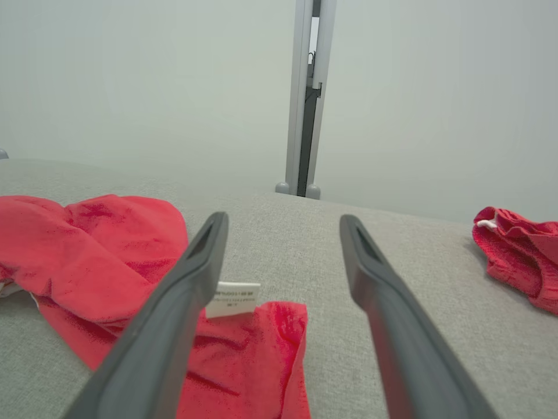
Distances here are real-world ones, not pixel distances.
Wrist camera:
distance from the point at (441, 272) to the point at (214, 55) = 67.1 cm
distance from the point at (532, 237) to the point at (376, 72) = 50.5 cm
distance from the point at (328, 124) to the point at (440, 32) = 28.3 cm
